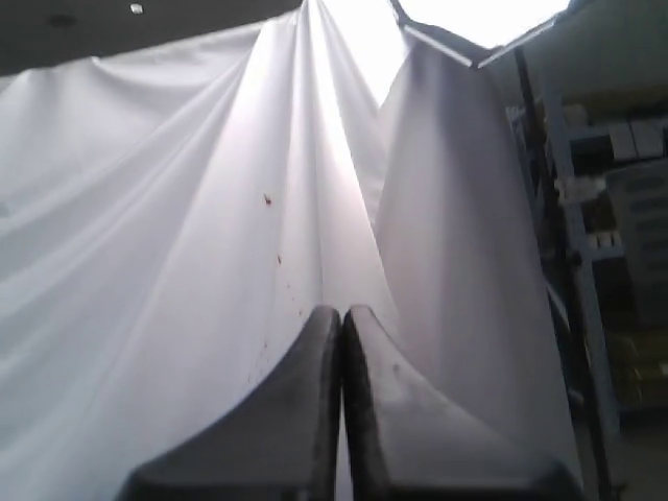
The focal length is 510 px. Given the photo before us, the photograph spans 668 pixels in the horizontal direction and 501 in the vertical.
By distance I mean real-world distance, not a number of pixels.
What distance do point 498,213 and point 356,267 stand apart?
0.251 m

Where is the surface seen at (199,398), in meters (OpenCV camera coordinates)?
(-0.200, 0.254, 0.781)

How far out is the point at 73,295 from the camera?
0.782 meters

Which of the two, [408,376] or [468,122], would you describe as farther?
[468,122]

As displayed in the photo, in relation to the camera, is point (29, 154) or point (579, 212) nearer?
point (29, 154)

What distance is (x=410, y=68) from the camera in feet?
2.550

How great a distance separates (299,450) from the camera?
0.060 meters

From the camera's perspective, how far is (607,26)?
1.834m

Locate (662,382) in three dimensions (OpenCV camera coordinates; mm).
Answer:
(1349, 626, 2125)

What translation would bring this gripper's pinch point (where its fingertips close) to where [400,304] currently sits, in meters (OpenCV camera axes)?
(0.096, 0.074, 0.624)

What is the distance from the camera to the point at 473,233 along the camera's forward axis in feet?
2.524

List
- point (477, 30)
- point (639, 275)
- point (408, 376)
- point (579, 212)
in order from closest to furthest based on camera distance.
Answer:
point (408, 376), point (477, 30), point (639, 275), point (579, 212)

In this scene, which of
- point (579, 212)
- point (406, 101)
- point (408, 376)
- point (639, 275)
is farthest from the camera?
point (579, 212)

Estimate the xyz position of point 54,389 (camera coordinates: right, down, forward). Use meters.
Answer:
(-0.423, 0.244, 0.790)

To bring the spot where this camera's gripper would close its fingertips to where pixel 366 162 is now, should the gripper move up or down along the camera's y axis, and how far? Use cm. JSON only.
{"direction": "up", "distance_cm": 13.4}

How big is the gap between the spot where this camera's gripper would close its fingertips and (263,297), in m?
0.644

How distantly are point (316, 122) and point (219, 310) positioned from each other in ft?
1.042

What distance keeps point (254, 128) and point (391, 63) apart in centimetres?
23.1

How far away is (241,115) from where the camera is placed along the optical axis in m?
0.792

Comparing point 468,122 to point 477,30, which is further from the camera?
point 468,122

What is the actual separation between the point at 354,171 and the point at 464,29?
0.795ft

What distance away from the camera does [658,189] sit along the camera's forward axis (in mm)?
1022

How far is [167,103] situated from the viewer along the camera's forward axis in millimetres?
812

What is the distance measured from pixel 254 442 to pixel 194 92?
32.13 inches

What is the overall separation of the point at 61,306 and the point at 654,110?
6.477 feet

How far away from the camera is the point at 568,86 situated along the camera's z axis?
6.218 ft

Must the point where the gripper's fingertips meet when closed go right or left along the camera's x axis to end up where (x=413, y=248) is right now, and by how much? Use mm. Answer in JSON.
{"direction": "right", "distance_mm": 117}
